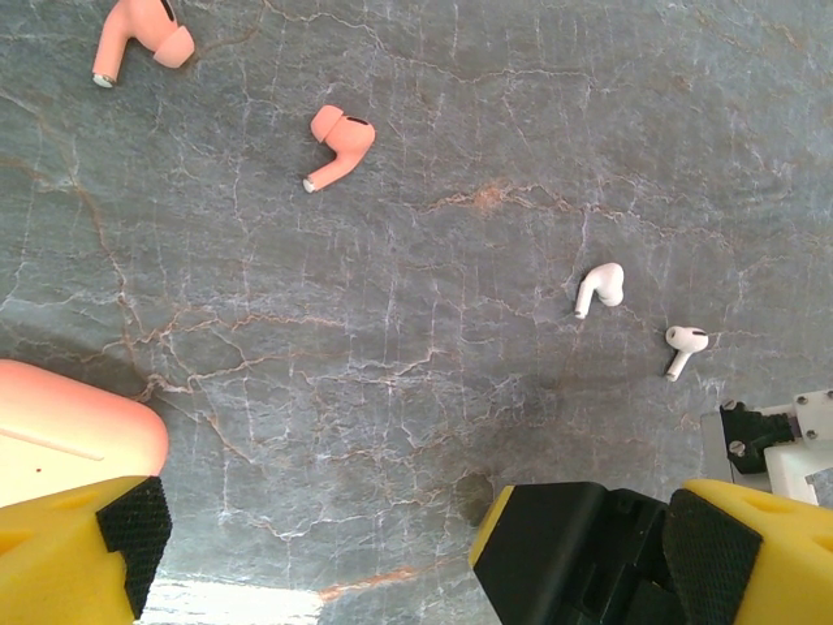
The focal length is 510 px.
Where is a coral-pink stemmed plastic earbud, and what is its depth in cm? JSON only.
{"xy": [149, 20], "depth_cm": 14.8}
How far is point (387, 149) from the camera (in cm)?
20.1
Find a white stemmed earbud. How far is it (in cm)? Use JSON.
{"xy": [605, 280], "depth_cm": 25.1}
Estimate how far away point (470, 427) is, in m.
0.231
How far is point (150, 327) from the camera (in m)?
0.165
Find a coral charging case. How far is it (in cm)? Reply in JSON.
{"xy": [70, 435], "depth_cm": 14.0}
